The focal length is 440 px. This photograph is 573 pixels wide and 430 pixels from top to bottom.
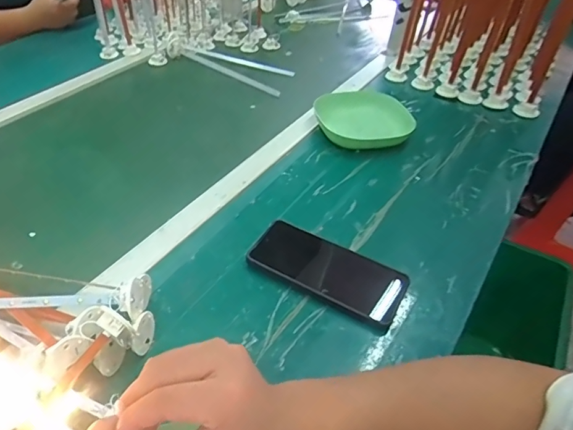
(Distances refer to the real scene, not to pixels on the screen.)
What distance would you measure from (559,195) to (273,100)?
1.141 metres

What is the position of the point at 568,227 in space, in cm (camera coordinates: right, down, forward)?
(105.2, 5.1, 181.0)

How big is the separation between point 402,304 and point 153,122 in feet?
1.649

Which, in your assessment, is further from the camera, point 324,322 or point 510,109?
point 510,109

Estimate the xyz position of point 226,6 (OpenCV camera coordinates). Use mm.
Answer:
(-154, -515, 1094)

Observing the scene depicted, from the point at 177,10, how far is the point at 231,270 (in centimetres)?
87.4

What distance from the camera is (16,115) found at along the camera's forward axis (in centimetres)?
73.9

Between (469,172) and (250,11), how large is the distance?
652 millimetres

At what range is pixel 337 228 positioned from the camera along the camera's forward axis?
554 mm

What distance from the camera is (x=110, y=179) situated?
63.2 centimetres

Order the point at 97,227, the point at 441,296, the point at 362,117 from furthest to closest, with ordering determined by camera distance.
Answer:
the point at 362,117, the point at 97,227, the point at 441,296

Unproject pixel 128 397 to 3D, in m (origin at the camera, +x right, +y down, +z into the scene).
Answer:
(-0.094, 0.108, 0.246)

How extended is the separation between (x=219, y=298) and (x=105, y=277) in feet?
0.417

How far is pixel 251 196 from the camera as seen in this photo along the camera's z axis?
588 mm

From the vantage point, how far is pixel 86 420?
31.7 centimetres

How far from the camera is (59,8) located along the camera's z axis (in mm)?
1010

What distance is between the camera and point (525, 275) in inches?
46.35

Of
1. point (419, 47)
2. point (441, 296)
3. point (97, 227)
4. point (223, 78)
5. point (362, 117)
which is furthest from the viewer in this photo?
point (419, 47)

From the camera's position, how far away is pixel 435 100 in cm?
83.8

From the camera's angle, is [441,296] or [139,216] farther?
[139,216]

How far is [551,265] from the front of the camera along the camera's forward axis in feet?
3.721

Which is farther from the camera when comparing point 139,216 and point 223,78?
point 223,78
